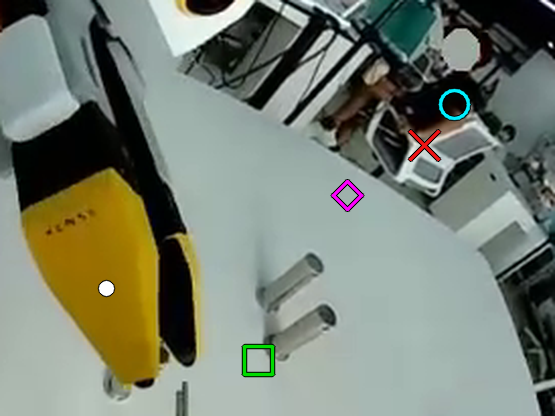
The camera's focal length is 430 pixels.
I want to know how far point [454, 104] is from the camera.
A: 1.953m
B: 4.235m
A
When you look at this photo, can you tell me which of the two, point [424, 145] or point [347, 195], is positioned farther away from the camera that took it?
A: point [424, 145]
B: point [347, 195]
A
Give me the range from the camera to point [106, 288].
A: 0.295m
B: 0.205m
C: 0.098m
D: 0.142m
C
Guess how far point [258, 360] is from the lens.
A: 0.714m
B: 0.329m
B
